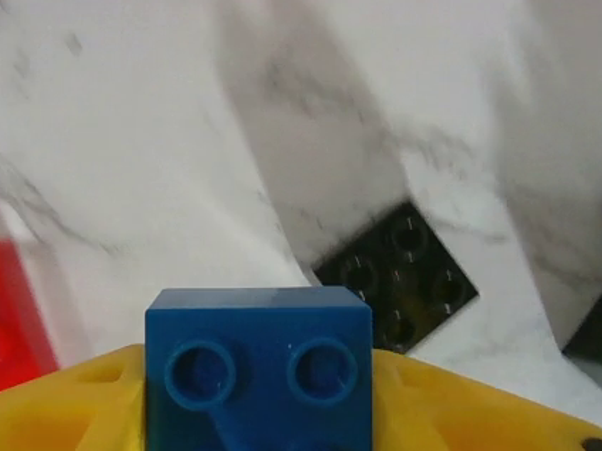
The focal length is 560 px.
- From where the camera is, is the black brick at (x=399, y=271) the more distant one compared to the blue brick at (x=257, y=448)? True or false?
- True
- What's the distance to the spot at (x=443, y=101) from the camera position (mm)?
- 169 mm
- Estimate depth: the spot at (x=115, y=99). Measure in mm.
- 153 mm
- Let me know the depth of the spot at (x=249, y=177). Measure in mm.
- 158 mm
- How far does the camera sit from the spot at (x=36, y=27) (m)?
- 0.150 m
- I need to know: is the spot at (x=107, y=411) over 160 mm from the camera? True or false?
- False
